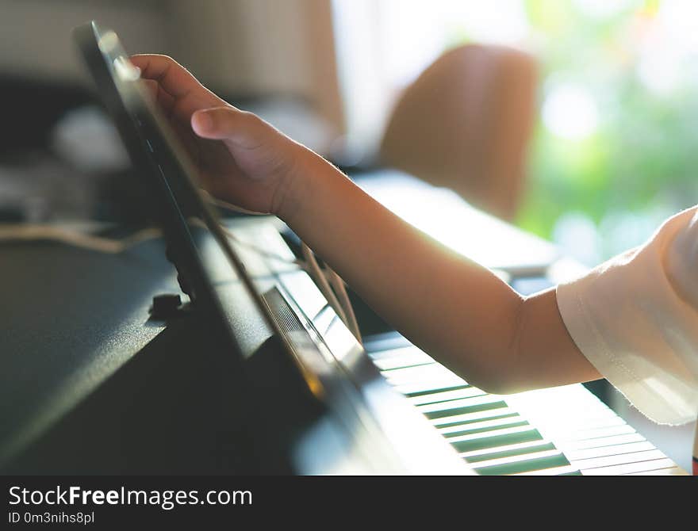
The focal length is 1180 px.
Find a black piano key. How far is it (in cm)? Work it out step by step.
Position in the image: (526, 464)
Edge pixels: (475, 471), (566, 458)
Apparent size = √((566 − 475)² + (471 − 458)²) = 92 px
Real size ≈ 6.5 cm
Depth = focal length × real size ÷ apparent size = 1180 × 6.5 ÷ 92 = 83.4 cm
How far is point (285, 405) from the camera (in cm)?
73.6
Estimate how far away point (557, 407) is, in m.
0.953
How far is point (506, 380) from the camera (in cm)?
93.8
